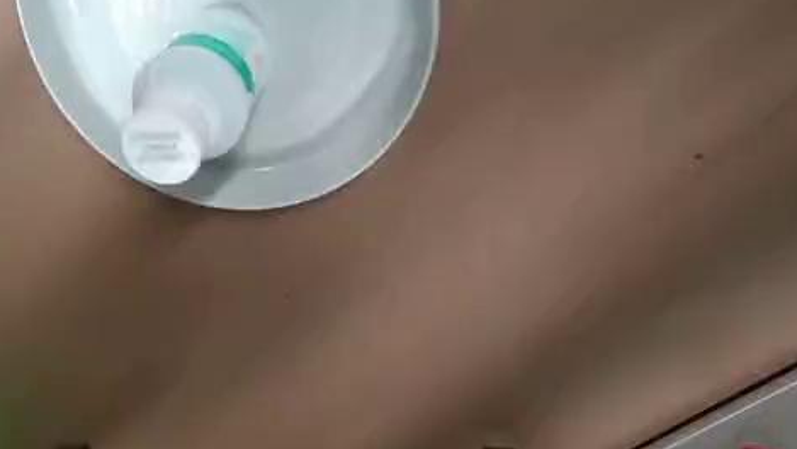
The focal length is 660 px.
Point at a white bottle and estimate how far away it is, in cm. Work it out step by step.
Location: (196, 90)
Endpoints: (156, 56), (235, 141)
Size in the image = √((235 − 156)² + (141 − 56)²) = 116 px
True size ≈ 4.3 cm
Distance = focal length × true size / size in the image = 660 × 4.3 / 116 = 24.5 cm
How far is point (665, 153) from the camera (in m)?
0.322
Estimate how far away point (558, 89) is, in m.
0.309
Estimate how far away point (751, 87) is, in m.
0.300
